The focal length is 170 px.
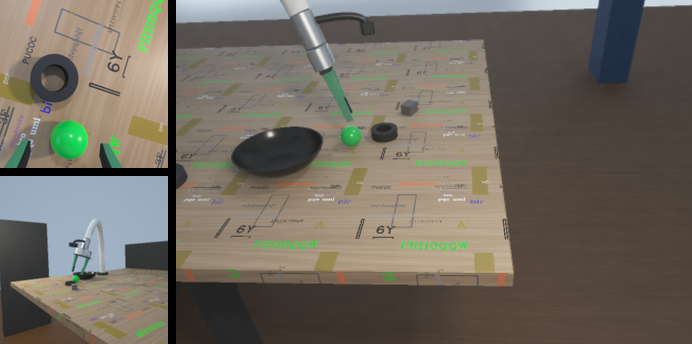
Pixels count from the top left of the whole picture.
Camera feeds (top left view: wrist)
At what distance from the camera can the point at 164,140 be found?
0.847 feet

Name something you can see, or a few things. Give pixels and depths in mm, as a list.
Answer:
- ball [69,139]: 170 mm

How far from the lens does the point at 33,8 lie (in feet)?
0.643

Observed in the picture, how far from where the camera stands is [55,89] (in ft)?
0.674

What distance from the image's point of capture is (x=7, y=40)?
186 mm

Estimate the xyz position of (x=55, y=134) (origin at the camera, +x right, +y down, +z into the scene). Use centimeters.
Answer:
(-3.1, 5.4, 17.7)

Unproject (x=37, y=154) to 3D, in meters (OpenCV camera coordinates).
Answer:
(-0.058, 0.087, 0.199)

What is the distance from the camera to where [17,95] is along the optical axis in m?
0.191

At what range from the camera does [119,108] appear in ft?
0.769

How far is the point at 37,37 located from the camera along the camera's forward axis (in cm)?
19.8

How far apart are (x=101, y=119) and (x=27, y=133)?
97 millimetres

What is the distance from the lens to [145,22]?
24.6cm
